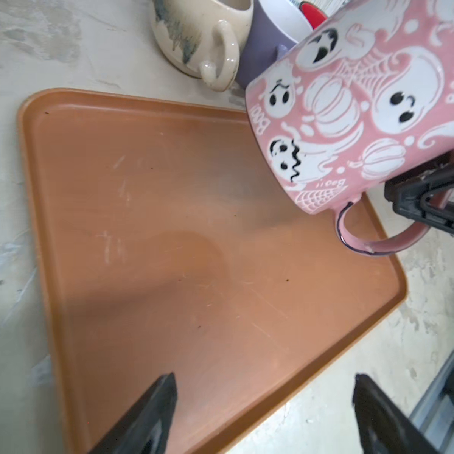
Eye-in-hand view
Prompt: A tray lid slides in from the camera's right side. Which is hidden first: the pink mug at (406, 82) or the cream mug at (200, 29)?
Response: The pink mug

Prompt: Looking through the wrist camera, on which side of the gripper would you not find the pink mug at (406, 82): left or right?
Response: Left

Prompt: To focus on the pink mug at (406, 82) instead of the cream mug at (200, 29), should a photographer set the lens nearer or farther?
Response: Nearer

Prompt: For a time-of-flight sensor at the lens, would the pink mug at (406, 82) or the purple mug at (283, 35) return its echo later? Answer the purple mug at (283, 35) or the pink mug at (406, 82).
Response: The purple mug

